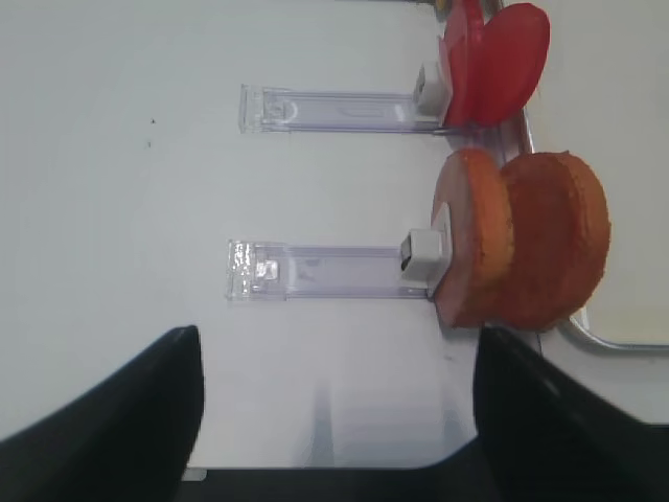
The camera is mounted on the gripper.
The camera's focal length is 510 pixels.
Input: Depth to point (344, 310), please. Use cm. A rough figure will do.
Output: 31 cm.
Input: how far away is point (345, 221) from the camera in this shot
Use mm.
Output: 342 mm.
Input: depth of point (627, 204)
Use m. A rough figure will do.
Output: 0.36 m.
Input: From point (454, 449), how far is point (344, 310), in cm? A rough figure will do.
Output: 10 cm.
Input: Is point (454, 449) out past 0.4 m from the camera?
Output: No.
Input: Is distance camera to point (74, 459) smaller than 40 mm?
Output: No.
